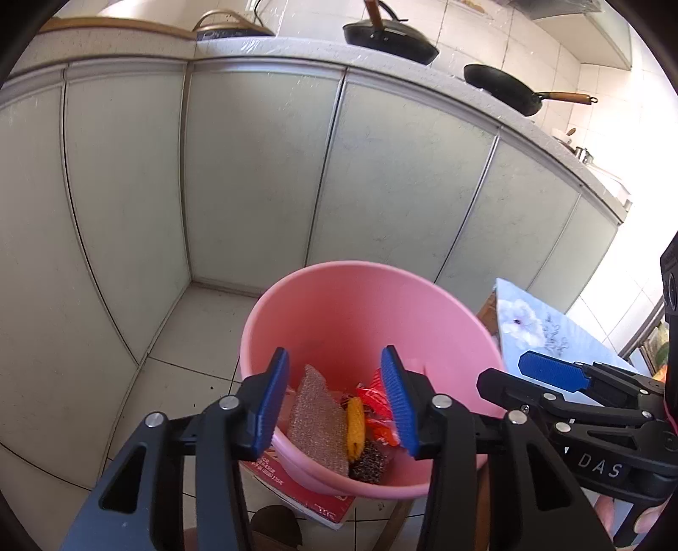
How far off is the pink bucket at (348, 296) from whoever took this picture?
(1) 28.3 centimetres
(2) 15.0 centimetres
1
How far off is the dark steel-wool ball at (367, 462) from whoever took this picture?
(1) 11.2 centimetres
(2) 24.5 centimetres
2
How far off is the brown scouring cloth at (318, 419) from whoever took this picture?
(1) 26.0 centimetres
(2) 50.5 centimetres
1
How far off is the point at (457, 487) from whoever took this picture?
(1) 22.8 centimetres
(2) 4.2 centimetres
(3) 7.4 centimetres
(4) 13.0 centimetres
2
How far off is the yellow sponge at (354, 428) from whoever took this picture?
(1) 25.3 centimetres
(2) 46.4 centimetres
1
